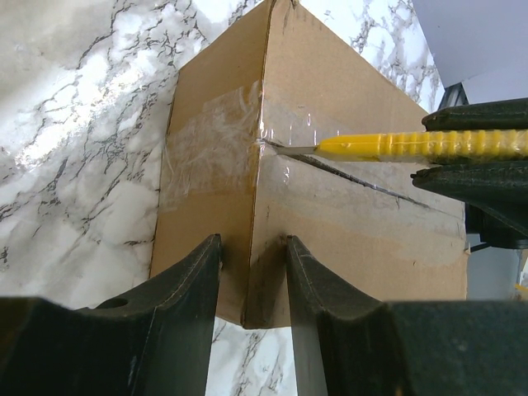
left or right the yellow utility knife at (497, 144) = Right
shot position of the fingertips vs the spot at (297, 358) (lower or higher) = Higher
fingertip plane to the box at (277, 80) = 6.1 cm
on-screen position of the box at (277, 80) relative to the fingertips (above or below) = Above
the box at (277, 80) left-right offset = Right 1.2 cm
